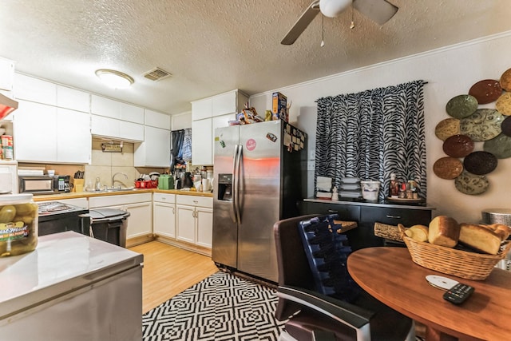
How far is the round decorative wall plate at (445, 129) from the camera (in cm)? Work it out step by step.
Edge pixels: (434, 130), (460, 130)
Actual size ≈ 24.7 cm
Size in pixels = 460 - 434 = 26 px
Focal length ≈ 210 px
Distance from the camera = focal length · actual size / size in pixels = 210 · 24.7 / 26 = 199.5 cm
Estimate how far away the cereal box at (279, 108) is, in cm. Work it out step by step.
Edge pixels: (280, 92), (280, 119)
Actual size ≈ 32.2 cm
Size in pixels = 119 - 92 = 27 px
Distance from the camera = focal length · actual size / size in pixels = 210 · 32.2 / 27 = 250.4 cm
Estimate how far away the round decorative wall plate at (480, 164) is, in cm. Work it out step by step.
Edge pixels: (462, 163), (497, 163)
Actual size ≈ 31.1 cm
Size in pixels = 497 - 462 = 35 px
Distance from the camera = focal length · actual size / size in pixels = 210 · 31.1 / 35 = 186.6 cm
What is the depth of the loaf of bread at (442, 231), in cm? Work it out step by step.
Edge pixels: (444, 215), (444, 247)
Actual size ≈ 13.7 cm
Size in pixels = 247 - 215 = 32 px
Distance from the camera = focal length · actual size / size in pixels = 210 · 13.7 / 32 = 89.9 cm
